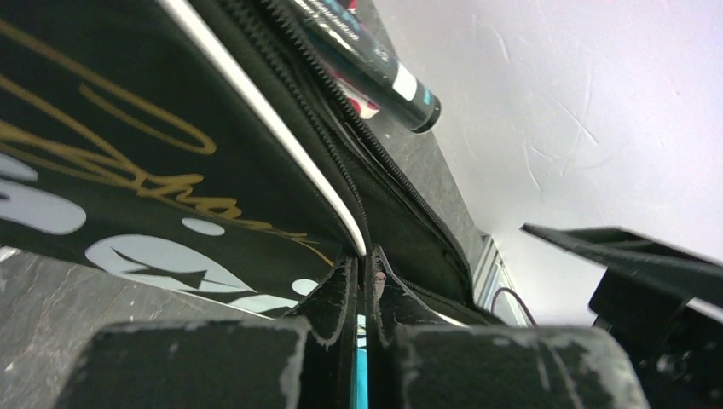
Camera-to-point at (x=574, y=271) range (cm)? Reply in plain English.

The point at (x=574, y=271) has a depth from the camera of 77.9cm.

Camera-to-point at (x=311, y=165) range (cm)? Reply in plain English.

The point at (x=311, y=165) has a depth from the camera of 10.8cm.

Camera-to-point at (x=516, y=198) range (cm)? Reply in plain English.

The point at (x=516, y=198) has a depth from the camera of 75.2cm.

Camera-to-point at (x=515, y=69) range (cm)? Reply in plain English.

The point at (x=515, y=69) has a depth from the camera of 62.8cm.

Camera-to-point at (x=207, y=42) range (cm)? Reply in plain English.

The point at (x=207, y=42) has a depth from the camera of 8.1cm.

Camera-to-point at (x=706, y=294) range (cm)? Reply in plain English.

The point at (x=706, y=294) has a depth from the camera of 18.2cm.

